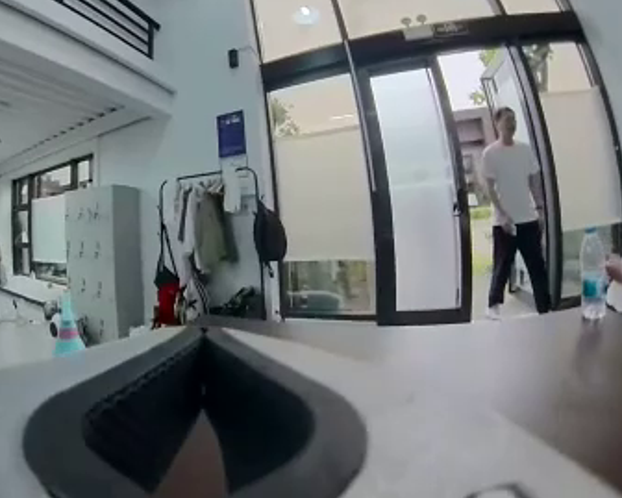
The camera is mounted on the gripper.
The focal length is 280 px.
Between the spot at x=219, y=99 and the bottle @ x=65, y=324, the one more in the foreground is the bottle @ x=65, y=324.
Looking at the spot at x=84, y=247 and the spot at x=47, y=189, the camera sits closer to the spot at x=84, y=247.
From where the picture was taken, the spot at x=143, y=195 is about 2.65 meters away.
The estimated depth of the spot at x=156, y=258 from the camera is 2.70 meters.
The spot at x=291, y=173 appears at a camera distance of 2.69 meters.
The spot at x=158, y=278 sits 2.40 meters from the camera.
